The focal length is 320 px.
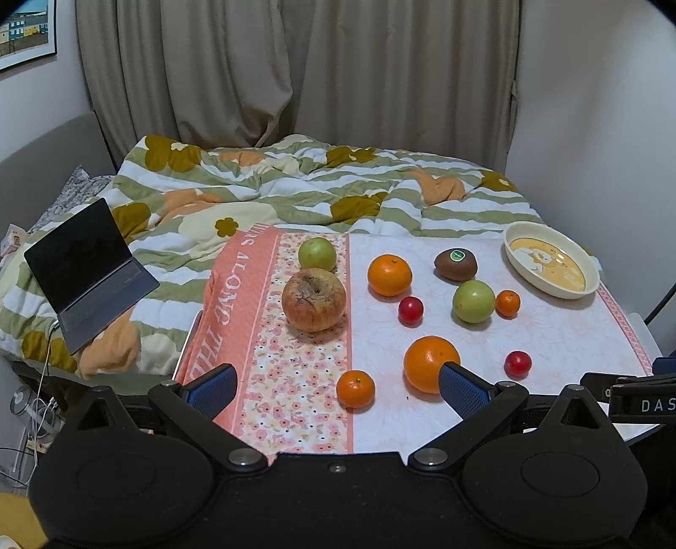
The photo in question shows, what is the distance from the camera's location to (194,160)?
3.218 feet

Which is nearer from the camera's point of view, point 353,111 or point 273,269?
point 273,269

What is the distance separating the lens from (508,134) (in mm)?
1262

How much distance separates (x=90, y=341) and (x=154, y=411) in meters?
0.708

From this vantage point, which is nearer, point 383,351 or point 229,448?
point 229,448

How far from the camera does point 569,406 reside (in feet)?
0.247

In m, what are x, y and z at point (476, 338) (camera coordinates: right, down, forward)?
(0.170, 0.054, 0.358)

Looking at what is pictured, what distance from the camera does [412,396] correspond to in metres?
0.304

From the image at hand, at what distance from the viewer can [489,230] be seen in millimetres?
877

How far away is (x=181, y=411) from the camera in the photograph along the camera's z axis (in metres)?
0.079

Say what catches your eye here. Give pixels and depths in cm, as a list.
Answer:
- cream dish (512,230): 50.0 cm
- striped duvet (295,186): 98.6 cm
- laptop (87,270): 66.6 cm
- wrinkled red apple (313,300): 32.5 cm

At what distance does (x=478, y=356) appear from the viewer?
13.33 inches

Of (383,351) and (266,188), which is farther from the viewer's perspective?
(266,188)

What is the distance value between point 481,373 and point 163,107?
1.635 meters

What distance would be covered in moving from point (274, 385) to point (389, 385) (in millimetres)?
118

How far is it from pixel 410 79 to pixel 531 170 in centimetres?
70.5

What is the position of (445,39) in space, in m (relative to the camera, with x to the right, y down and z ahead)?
(0.500, -1.181, 1.039)

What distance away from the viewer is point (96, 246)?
26.74 inches
